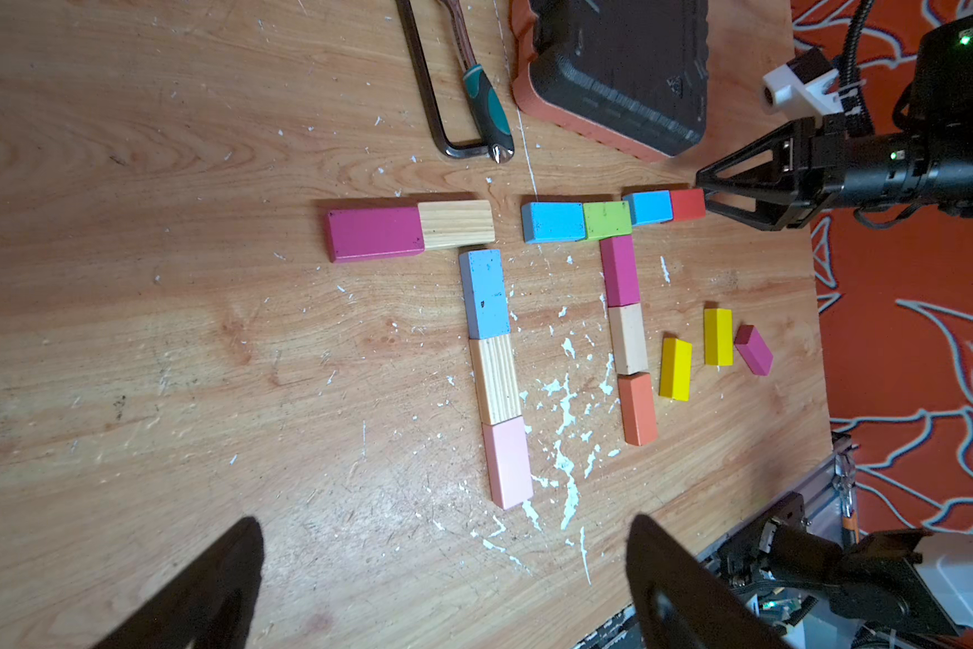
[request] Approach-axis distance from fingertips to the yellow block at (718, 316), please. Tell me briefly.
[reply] The yellow block at (718, 316) is 31.4 cm ahead.
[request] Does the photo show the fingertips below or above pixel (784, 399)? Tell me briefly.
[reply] The fingertips appear below pixel (784, 399) in the photo.
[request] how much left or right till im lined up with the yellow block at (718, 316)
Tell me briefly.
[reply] 30.8 cm to the right, approximately.
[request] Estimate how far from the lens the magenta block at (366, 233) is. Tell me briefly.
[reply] 23.3 cm from the camera.
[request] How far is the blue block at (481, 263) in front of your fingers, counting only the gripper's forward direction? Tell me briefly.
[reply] About 19.9 cm, forward only.
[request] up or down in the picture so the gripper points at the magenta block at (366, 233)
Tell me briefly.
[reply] Camera frame says up.
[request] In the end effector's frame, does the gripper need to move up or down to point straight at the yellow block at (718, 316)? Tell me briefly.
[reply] You'd move down.
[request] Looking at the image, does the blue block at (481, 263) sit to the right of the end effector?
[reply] Yes
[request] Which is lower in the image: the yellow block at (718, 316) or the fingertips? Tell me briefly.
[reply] The fingertips are lower in the image.
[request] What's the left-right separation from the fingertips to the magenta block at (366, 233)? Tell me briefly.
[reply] That's 4.8 cm to the left.
